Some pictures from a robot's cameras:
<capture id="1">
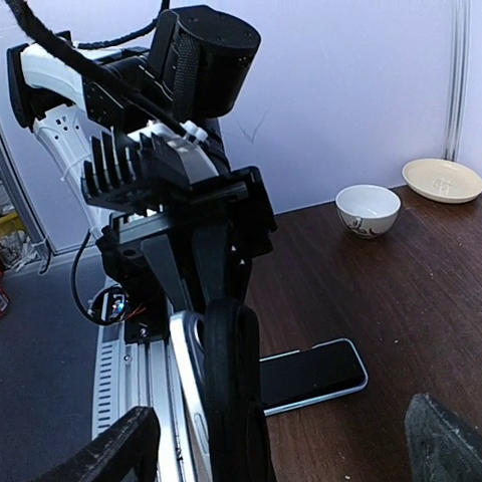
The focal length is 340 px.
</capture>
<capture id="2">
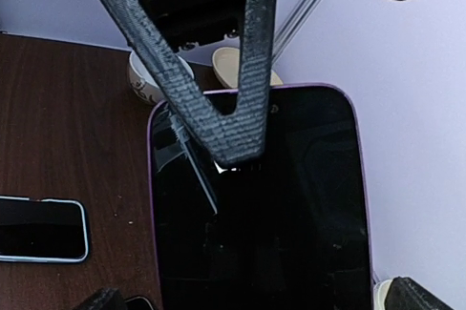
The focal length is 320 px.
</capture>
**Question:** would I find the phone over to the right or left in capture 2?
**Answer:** left

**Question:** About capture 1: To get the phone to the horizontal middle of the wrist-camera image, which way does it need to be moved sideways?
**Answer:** left

